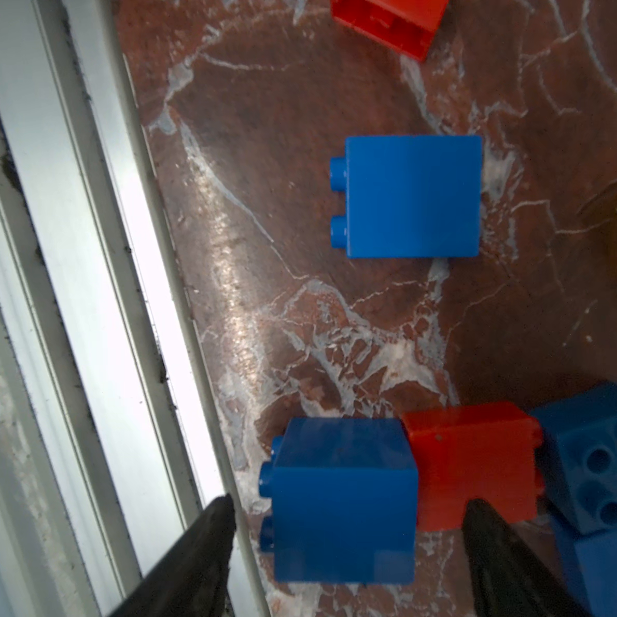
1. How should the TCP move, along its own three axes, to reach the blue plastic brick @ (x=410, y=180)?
Right: 2.0 cm / up: 7.4 cm / forward: 4.2 cm.
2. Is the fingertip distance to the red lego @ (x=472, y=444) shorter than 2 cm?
Nope.
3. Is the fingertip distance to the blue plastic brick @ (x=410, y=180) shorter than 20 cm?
Yep.
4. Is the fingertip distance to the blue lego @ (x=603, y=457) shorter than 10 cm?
Yep.
